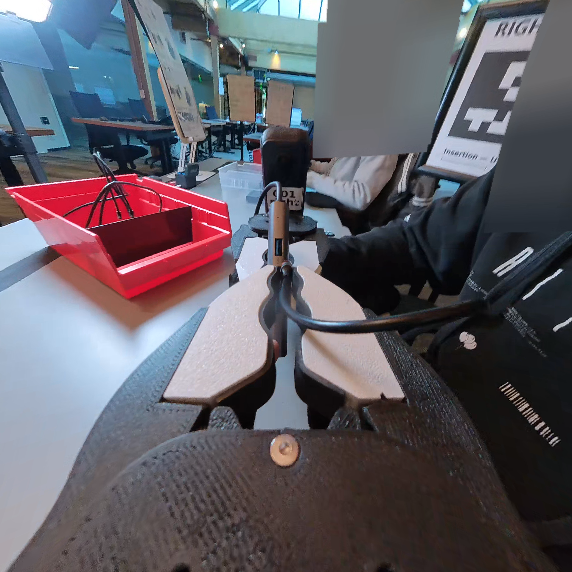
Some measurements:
> Determine whether the red bin seen at (123, 235) is located at a distance greater than 200 mm from the camera. Reply YES or NO.
YES
> Depth-wise, which is further back, the framed marker sign seen at (495, 93) or the grey stick-shaped hub seen at (278, 225)?
framed marker sign
> When you look at this photo, can you tell me which of the two, pixel (559, 456) or the grey table seen at (61, 340), is positioned farther away from the camera that took it?
grey table seen at (61, 340)
> What depth would a depth sensor at the camera report for pixel (214, 225)? (in mm)
458
> Distance, the framed marker sign seen at (495, 93) to the grey stick-shaped hub seen at (278, 225)? (in mm)
664
> I need the depth offset of pixel (422, 214) relative to pixel (469, 250), please. (in mm)
51
> From where this photo was taken, how far away is pixel (199, 368)? (in mm)
71
> Estimate the camera's range to pixel (133, 309). (in mm)
331
